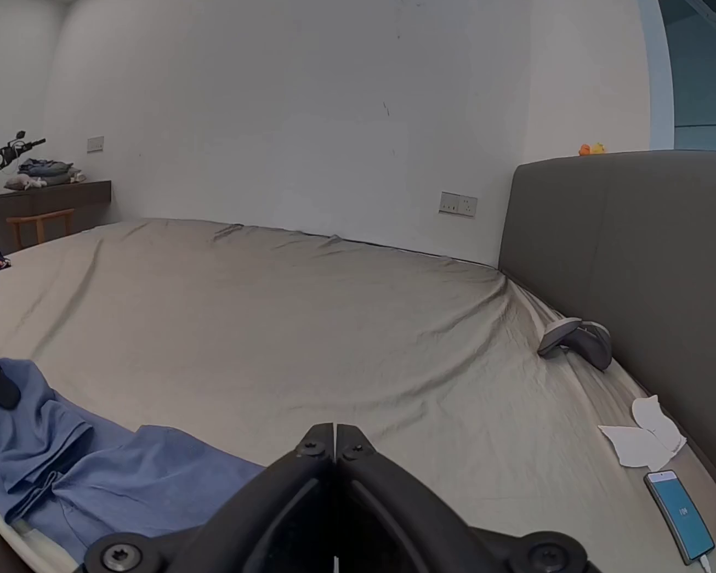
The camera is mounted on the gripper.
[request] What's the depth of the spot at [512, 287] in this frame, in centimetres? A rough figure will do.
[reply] 105
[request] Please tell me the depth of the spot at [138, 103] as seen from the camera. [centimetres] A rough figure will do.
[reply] 128
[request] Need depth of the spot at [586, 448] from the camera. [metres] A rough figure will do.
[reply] 0.31
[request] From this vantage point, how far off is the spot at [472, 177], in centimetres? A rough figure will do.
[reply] 133
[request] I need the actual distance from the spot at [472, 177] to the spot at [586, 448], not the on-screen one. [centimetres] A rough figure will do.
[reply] 127
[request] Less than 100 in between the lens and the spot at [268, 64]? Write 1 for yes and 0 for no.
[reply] 1
